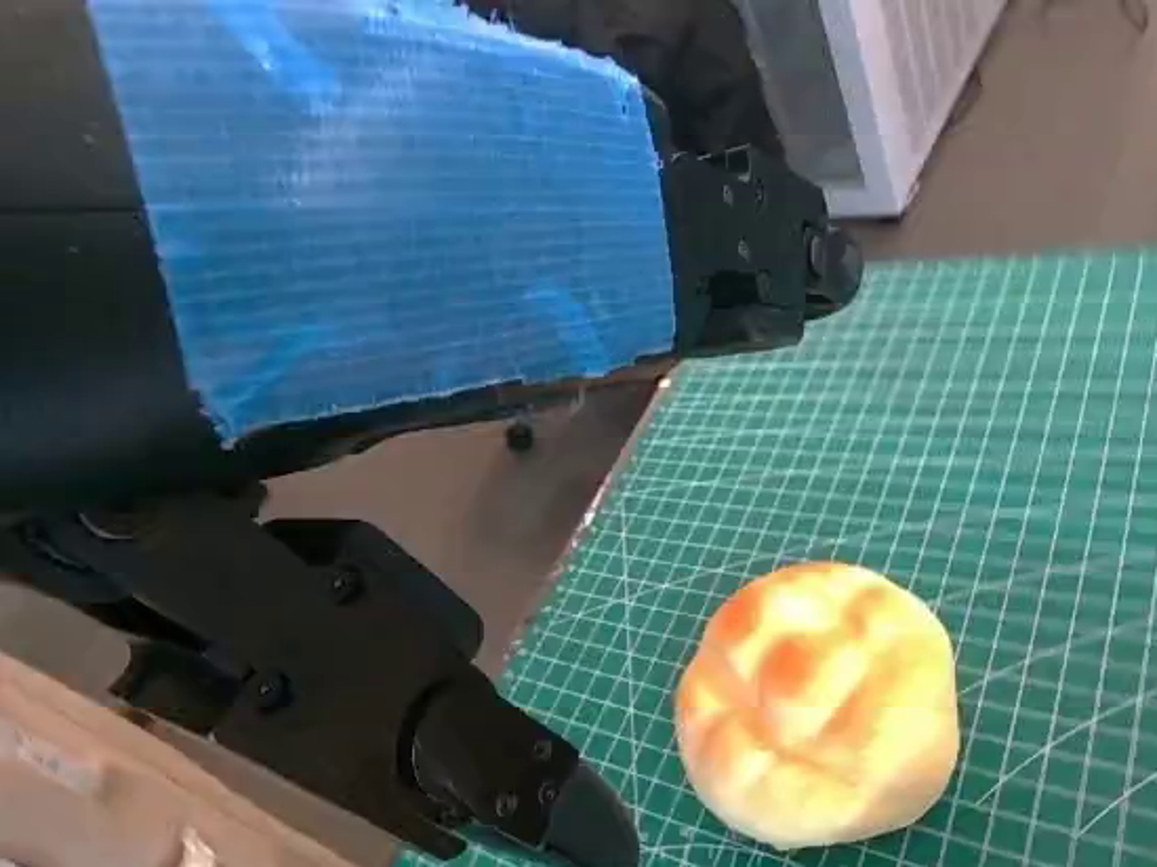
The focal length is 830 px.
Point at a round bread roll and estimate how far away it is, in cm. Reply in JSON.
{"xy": [819, 737], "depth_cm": 19.7}
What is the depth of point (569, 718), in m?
0.279
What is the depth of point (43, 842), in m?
0.521
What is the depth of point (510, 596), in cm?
127.3
